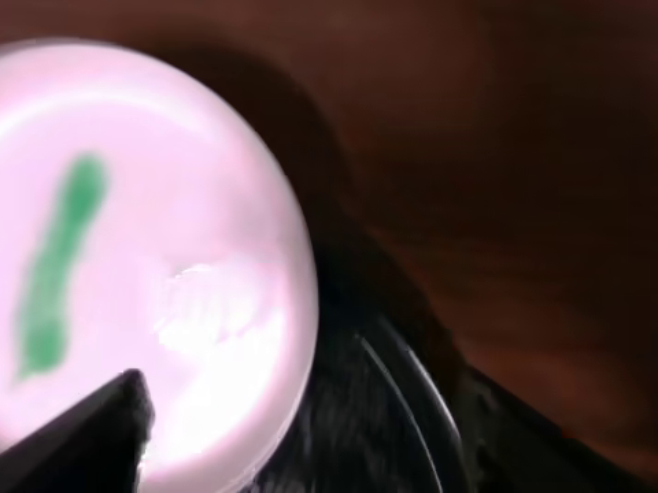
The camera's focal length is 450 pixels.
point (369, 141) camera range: 20.1 centimeters.
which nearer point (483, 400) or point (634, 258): Point (483, 400).
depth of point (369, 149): 20.1 centimeters.
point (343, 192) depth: 19.9 centimeters.
